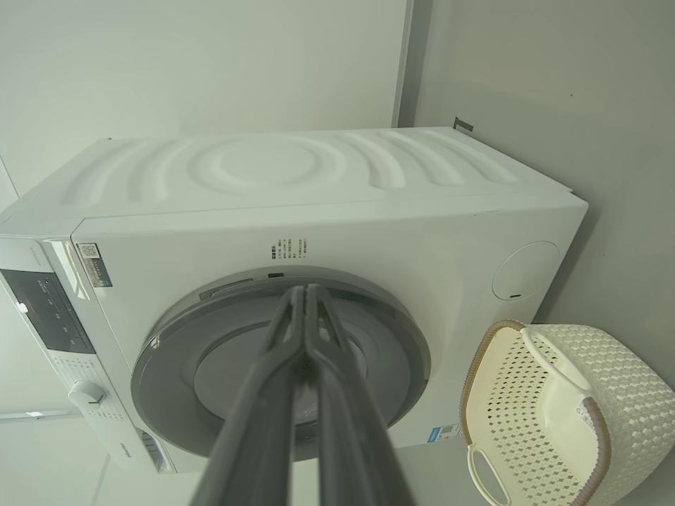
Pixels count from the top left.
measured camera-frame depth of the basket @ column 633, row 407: 404 mm
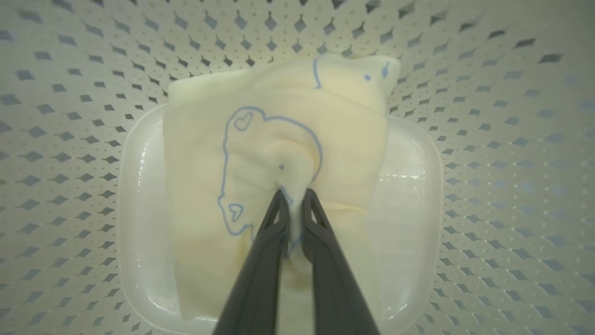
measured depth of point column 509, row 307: 100 mm
